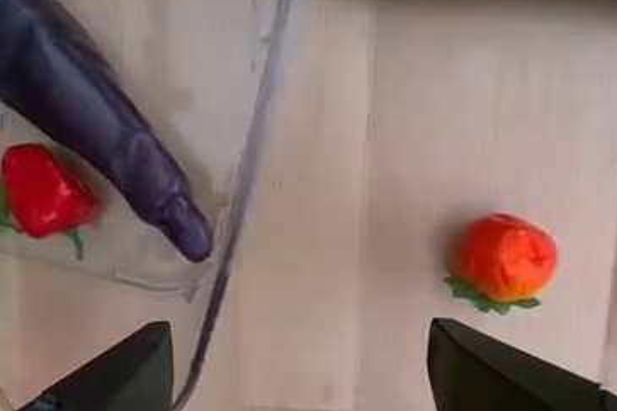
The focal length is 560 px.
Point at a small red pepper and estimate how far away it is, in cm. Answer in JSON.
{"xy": [46, 192], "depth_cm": 20.8}
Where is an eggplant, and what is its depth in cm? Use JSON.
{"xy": [31, 61], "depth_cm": 18.4}
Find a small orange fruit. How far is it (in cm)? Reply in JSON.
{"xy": [503, 257], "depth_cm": 18.6}
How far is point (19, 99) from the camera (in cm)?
19.0
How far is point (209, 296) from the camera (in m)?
0.23
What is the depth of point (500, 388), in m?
0.08
